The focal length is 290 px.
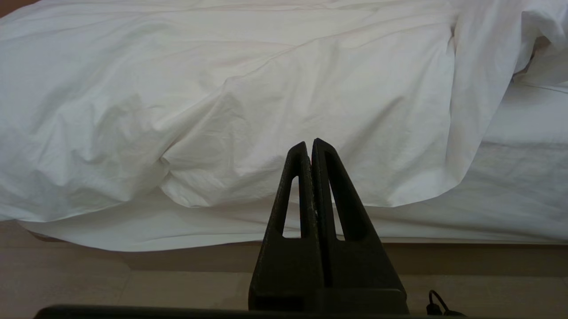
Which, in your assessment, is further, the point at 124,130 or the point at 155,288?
the point at 155,288

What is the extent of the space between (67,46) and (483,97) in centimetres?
55.5

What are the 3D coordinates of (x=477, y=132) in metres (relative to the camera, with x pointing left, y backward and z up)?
(-0.222, -0.334, 0.037)

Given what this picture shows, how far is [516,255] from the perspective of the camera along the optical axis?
0.82m

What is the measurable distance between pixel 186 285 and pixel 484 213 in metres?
0.71

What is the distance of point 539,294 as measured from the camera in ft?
2.48

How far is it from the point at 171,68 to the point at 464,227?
1.758 feet

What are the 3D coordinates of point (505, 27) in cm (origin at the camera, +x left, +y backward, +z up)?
(-23.9, -31.2, 14.8)

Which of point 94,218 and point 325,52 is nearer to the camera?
point 325,52

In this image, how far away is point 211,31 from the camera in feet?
1.47

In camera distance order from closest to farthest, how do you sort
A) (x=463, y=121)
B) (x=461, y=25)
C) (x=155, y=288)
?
(x=463, y=121), (x=461, y=25), (x=155, y=288)

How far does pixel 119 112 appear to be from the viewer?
0.37 meters

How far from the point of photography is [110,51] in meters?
0.41

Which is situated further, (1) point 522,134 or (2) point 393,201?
(1) point 522,134

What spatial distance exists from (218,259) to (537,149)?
0.74m

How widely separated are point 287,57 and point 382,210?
290mm

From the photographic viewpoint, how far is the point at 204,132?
0.35 meters

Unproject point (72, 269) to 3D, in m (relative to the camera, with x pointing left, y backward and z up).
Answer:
(0.598, -0.808, -0.297)

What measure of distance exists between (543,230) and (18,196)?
80.6cm

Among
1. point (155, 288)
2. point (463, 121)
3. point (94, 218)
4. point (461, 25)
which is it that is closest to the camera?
point (463, 121)

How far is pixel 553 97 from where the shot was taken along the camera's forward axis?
42.5 centimetres

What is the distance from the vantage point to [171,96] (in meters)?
0.37

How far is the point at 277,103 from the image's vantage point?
1.169ft
